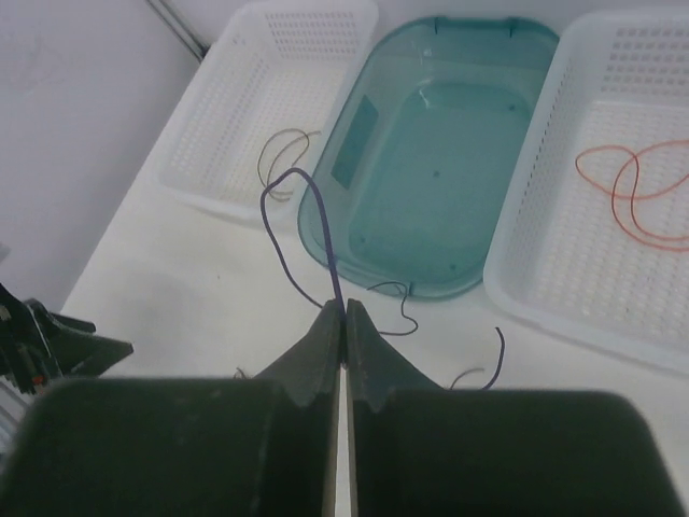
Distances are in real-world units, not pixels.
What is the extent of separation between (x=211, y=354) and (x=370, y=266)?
0.861ft

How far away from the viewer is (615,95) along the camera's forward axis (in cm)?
52.8

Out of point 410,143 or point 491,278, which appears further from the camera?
point 410,143

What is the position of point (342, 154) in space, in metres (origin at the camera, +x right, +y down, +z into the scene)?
(-0.010, -0.135, 0.571)

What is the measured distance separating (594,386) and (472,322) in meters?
0.14

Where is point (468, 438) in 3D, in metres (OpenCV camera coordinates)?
(0.009, 0.014, 0.032)

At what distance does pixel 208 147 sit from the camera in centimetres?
68.7

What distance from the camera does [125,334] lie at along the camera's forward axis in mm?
663

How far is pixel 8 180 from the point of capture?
2.212ft

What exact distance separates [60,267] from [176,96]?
0.42 meters

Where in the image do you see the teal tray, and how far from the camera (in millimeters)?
[463,172], 571 millimeters

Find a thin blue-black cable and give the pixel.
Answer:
(265,209)

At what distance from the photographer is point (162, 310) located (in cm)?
65.7

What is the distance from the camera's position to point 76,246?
0.80 metres

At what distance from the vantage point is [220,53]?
672 millimetres

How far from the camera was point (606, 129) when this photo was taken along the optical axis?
1.716ft

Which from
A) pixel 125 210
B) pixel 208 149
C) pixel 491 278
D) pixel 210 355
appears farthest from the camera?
pixel 125 210

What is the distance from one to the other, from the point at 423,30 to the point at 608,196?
12.82 inches

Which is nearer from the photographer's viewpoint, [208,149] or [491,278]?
[491,278]
